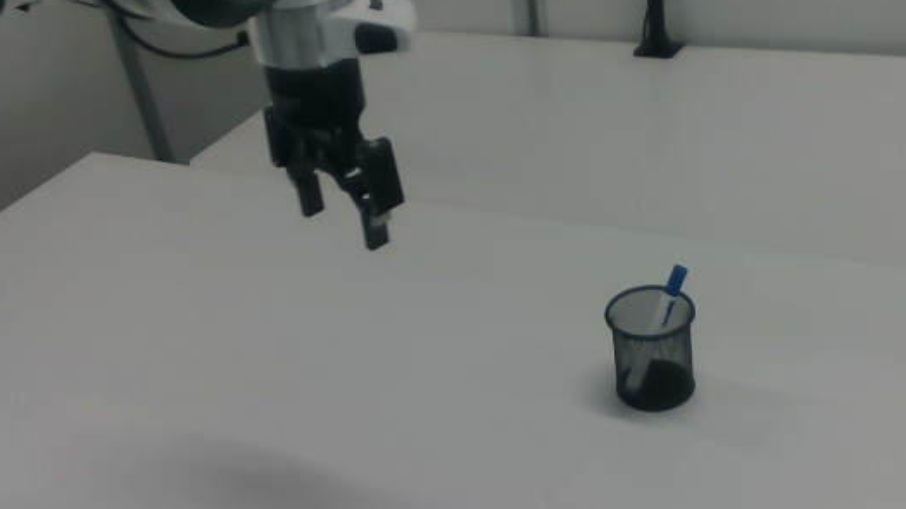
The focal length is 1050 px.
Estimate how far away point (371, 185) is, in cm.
83.7
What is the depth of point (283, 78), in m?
0.813
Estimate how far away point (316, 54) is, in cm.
79.3
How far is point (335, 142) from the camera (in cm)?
84.9
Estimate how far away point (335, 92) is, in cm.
82.2
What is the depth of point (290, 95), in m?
0.819
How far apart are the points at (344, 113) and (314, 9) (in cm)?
9.1
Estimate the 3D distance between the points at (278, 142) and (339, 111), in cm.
11.0
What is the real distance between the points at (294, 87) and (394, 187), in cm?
11.2
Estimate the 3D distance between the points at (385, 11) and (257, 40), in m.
0.100
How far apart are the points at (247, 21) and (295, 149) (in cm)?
12.7
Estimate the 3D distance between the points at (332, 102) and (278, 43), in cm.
6.3
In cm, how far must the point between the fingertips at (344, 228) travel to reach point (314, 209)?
4.4
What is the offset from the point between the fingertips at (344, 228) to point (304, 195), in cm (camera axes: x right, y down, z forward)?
-3.7, -3.0, 1.1
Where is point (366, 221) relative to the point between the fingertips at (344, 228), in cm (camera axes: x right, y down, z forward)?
2.7, -0.4, -5.1
